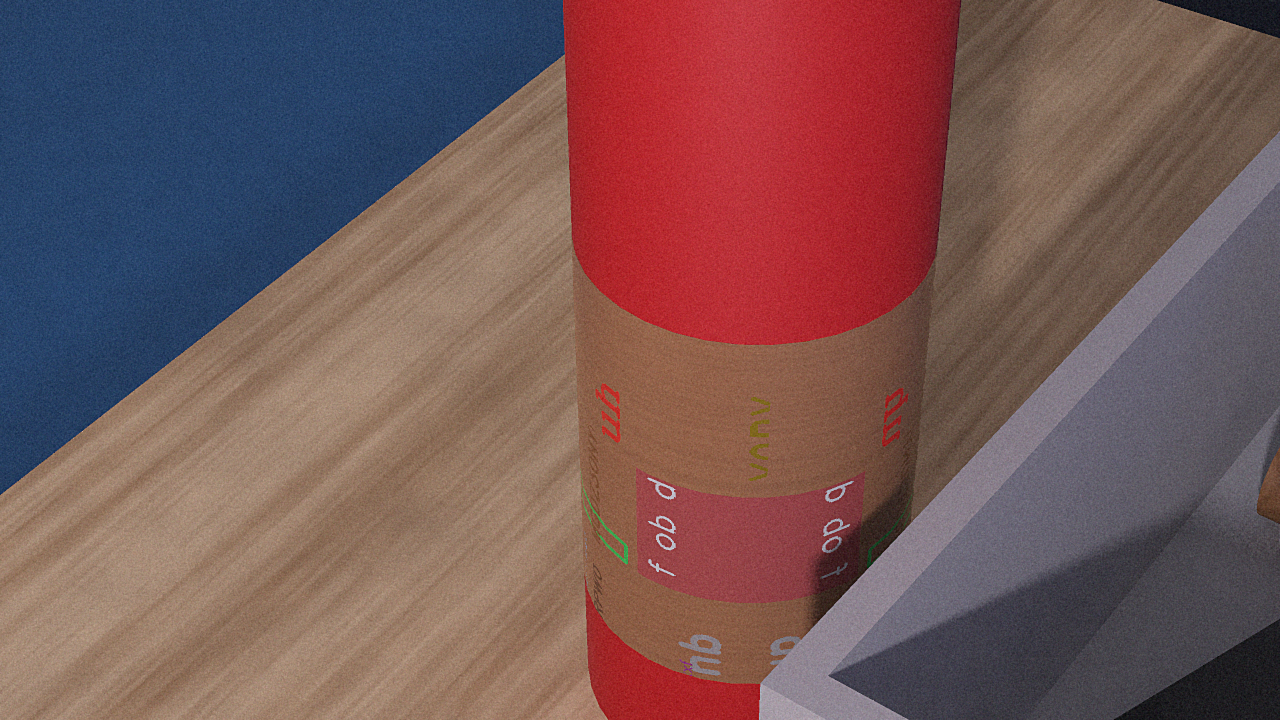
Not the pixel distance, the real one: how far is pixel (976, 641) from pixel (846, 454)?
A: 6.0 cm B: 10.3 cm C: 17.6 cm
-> A
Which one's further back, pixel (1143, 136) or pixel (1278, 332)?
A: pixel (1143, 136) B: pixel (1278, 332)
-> A
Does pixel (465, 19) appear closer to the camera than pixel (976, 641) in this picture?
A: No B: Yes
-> A
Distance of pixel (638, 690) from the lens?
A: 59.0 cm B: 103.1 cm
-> A
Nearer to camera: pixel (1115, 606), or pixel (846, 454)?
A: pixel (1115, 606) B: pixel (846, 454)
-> B
